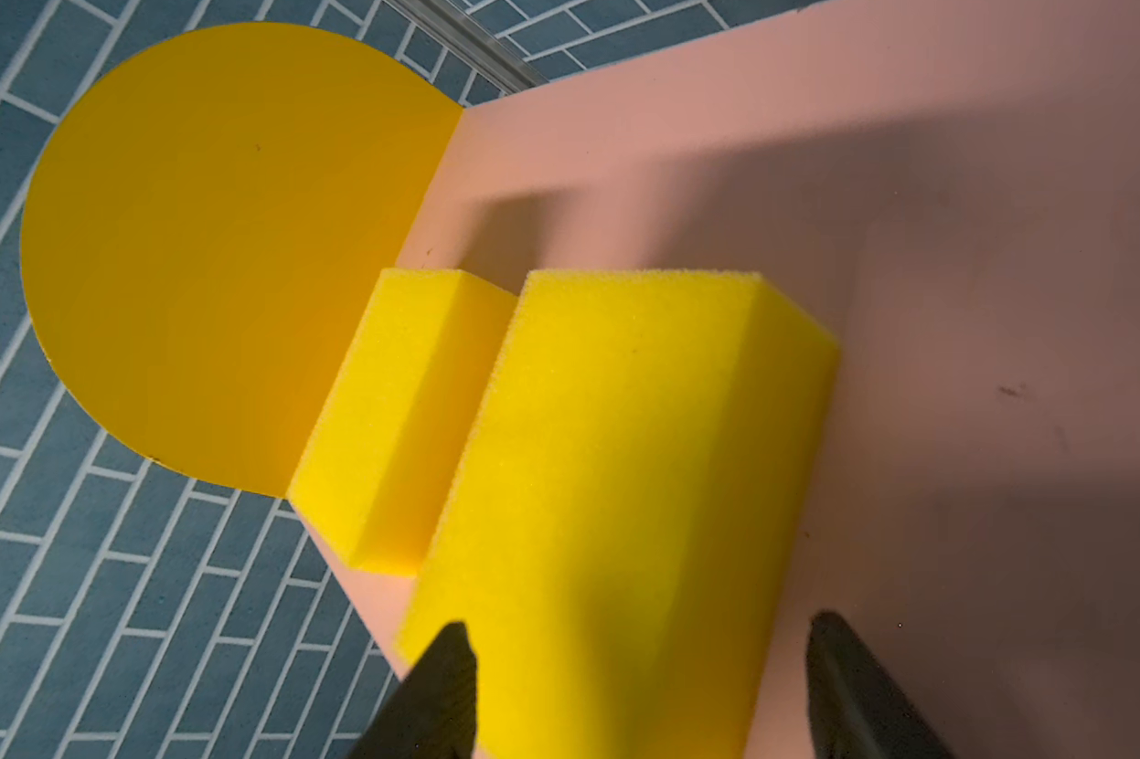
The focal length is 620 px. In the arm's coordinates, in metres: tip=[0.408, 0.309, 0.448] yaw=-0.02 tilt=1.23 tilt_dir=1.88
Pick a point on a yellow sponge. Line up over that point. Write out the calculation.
Yellow sponge: at (612, 542)
Where the gripper would land: (626, 651)
Error right in the image ~ -0.001 m
Error up in the image ~ 0.016 m
Image right, in the arm's axes = (cos(yaw), sin(yaw)) = (cos(-0.02), sin(-0.02)) = (1.000, -0.020)
Image up, in the arm's axes = (-sin(yaw), cos(yaw)) = (0.020, 1.000)
Move = error right * image right + error up * image up = -0.001 * (1.000, -0.020) + 0.016 * (0.020, 1.000) = (-0.001, 0.016) m
Goal = tip + move = (0.408, 0.309) + (-0.001, 0.016) = (0.407, 0.325) m
Distance to move = sqrt((-0.001)**2 + 0.016**2) = 0.016 m
Lined up already (within 0.02 m)? 0.016 < 0.02, so yes
